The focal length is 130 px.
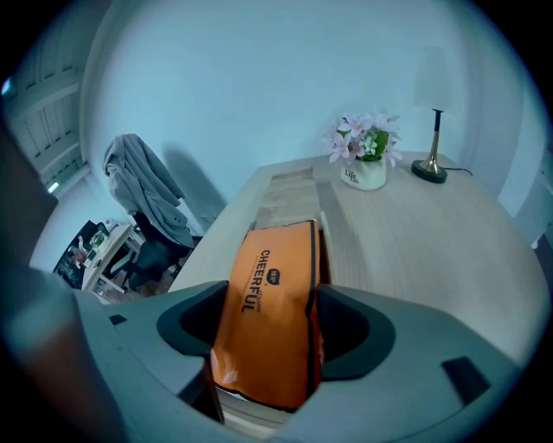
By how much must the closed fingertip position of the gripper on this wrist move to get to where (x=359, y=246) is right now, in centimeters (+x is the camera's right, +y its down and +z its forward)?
(15.6, -0.7, 9.6)

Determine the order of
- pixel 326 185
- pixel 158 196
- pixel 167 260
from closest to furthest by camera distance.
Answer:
1. pixel 326 185
2. pixel 158 196
3. pixel 167 260

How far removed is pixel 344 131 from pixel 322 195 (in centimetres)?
16.7

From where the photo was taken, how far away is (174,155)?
740mm

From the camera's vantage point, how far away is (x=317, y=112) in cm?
44.3

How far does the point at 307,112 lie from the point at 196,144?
648 mm

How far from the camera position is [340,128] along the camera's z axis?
0.724ft

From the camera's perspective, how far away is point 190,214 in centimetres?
115.3

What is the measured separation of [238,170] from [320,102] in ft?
1.796

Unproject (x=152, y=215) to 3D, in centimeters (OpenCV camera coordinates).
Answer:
(-64.2, -2.5, 54.0)

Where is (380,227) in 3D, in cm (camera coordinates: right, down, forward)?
(20.6, 1.6, 21.2)

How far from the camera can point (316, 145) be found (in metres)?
0.538

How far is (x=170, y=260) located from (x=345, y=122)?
1.069 metres

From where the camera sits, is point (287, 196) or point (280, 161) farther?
point (280, 161)

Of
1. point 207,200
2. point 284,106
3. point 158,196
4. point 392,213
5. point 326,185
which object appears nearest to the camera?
point 392,213

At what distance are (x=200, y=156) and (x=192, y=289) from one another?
0.892 m

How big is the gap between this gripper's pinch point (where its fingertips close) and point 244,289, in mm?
27

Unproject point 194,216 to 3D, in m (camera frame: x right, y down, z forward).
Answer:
(-0.780, -0.029, 1.166)

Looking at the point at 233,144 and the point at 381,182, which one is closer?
the point at 381,182

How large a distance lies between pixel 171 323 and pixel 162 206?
814mm

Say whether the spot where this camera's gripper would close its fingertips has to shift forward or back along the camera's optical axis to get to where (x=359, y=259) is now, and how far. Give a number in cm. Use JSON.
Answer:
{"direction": "forward", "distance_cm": 8.0}

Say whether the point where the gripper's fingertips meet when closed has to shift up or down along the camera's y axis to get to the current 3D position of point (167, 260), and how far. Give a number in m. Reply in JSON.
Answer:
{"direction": "down", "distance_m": 0.213}

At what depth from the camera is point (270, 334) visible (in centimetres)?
6.4

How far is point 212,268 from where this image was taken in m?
0.252

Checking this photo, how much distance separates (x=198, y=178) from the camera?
2.756 feet

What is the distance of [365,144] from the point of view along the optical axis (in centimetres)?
20.6

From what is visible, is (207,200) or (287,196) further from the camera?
(207,200)
